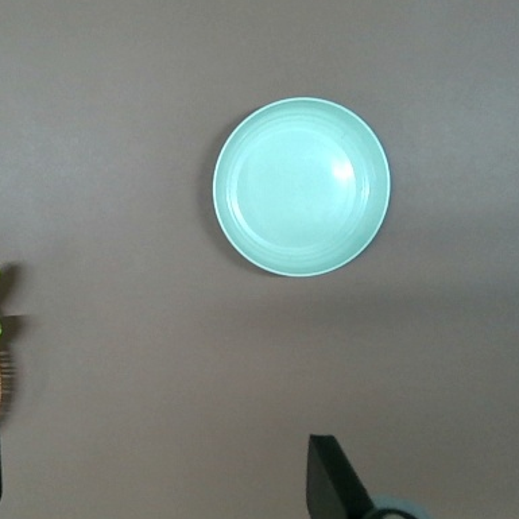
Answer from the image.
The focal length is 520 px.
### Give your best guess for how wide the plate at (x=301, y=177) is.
0.199 m

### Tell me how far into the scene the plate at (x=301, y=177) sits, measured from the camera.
0.600 m

